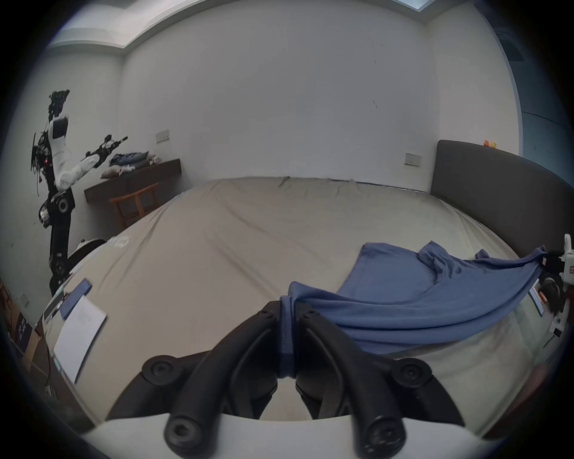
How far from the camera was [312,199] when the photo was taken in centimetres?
81.9

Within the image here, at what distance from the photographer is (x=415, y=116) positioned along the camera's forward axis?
2.977ft

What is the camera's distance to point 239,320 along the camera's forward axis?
0.261 metres

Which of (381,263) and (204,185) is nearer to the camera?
(381,263)

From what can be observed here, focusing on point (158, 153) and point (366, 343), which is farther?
point (158, 153)

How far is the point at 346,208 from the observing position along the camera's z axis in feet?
2.365

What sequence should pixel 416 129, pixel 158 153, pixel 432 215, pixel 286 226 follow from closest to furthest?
pixel 286 226
pixel 432 215
pixel 416 129
pixel 158 153

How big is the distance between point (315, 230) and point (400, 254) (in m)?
0.271

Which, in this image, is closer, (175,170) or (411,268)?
(411,268)

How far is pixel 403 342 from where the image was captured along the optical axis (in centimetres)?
19.2

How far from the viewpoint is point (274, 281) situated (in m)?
0.349

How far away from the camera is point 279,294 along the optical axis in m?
0.317

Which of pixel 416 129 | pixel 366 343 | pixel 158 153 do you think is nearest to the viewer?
pixel 366 343

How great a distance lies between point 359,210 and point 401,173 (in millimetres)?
873

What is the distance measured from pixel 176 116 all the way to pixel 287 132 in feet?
3.307

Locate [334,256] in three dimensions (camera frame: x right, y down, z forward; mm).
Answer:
(123, 67, 423)

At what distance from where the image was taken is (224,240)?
49.0 centimetres

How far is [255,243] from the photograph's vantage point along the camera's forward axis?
0.480 m

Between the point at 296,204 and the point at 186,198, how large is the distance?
2.163ft

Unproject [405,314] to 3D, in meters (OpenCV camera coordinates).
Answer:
(0.212, 0.152, 0.232)

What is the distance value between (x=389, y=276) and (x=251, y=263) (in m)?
0.330

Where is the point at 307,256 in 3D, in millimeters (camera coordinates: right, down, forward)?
(50, 67, 423)

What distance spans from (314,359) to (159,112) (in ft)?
6.267
